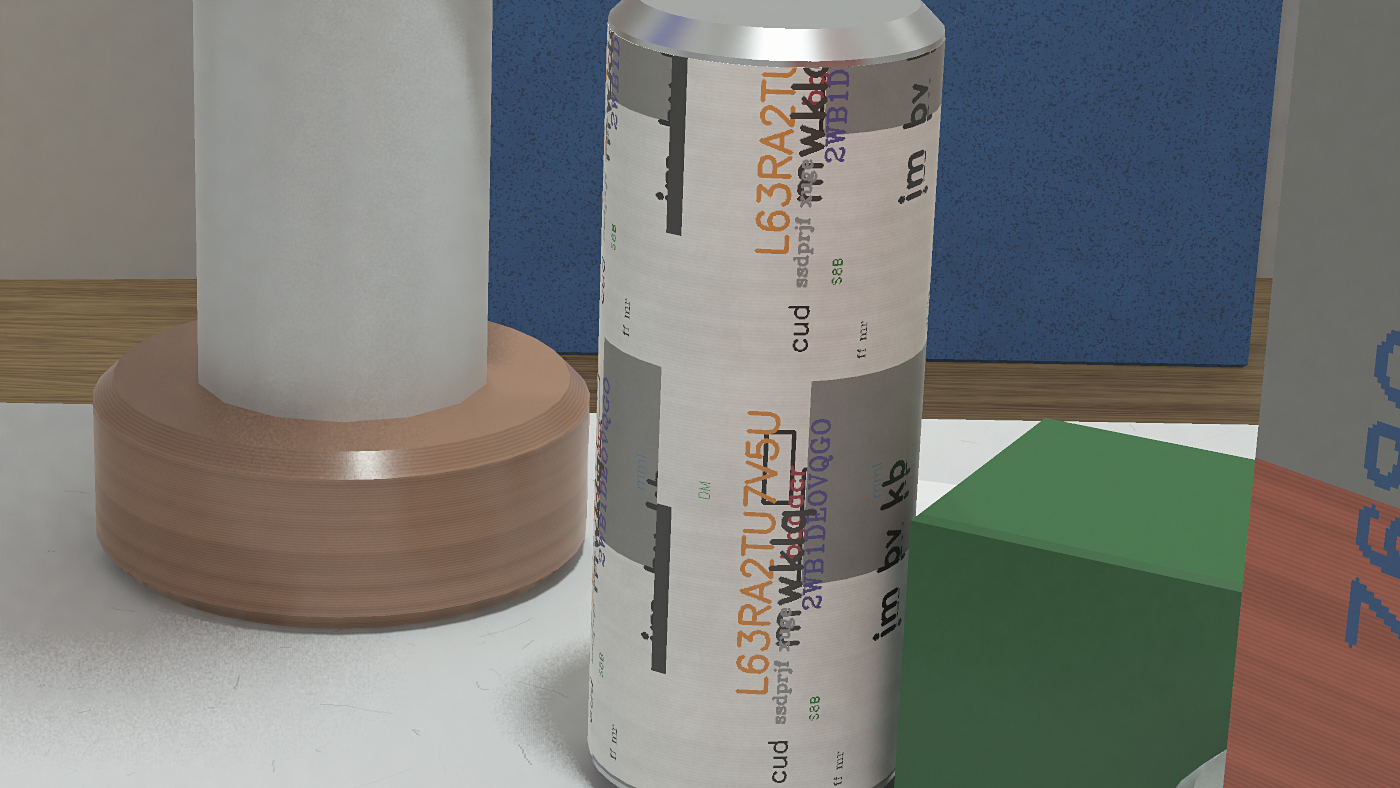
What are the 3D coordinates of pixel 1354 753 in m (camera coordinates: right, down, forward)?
(0.053, 0.029, 0.267)

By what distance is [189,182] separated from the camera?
2849 millimetres

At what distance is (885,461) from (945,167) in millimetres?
2169

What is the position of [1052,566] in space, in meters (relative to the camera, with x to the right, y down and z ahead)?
(0.055, 0.027, 0.516)

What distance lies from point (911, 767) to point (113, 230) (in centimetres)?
238.8

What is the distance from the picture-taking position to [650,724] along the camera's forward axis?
1.761 ft

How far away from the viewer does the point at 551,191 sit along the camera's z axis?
2670 millimetres

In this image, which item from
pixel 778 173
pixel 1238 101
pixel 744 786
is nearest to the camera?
pixel 778 173

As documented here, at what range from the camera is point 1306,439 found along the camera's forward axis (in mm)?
264

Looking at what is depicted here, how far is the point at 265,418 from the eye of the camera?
24.30 inches

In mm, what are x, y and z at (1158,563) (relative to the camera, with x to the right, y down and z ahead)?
(71, 26, 509)

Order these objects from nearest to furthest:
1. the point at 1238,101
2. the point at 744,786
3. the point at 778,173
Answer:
the point at 778,173 → the point at 744,786 → the point at 1238,101

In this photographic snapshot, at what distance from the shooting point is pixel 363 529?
1.980 feet

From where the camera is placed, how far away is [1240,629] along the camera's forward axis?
27.3cm

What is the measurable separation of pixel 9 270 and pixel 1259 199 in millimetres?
1066

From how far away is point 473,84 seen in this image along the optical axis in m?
0.61

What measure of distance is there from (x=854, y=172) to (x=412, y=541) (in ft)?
0.47

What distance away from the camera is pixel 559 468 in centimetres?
62.7

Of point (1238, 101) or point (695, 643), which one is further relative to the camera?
point (1238, 101)

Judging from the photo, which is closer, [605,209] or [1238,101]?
[605,209]

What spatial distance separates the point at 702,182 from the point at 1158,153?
87.32 inches

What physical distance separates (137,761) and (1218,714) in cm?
18.2
